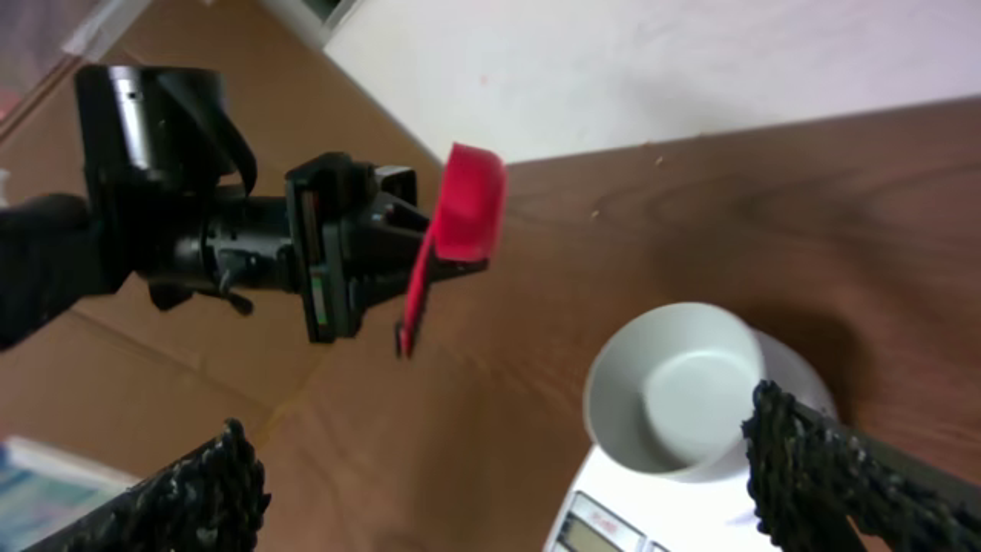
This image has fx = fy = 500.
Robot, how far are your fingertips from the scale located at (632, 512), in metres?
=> about 0.302 metres
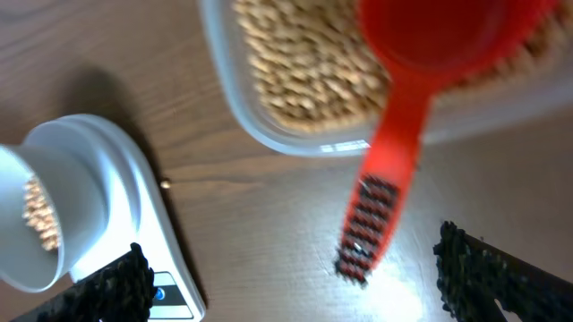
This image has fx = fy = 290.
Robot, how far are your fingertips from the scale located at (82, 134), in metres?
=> about 0.226 metres
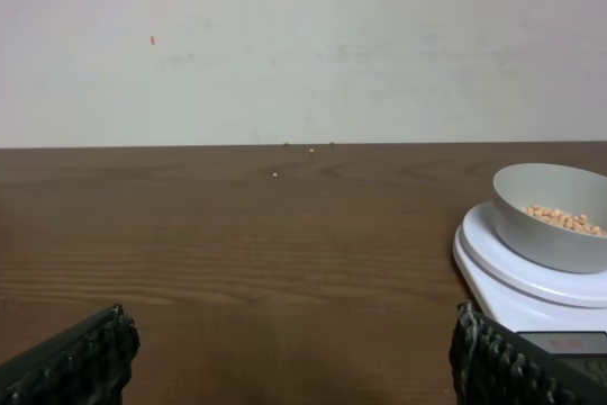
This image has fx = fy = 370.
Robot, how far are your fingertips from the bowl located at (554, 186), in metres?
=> about 0.358 metres
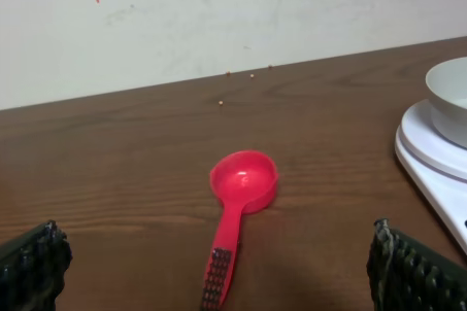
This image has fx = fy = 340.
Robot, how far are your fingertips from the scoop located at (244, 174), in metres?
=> about 0.253 metres
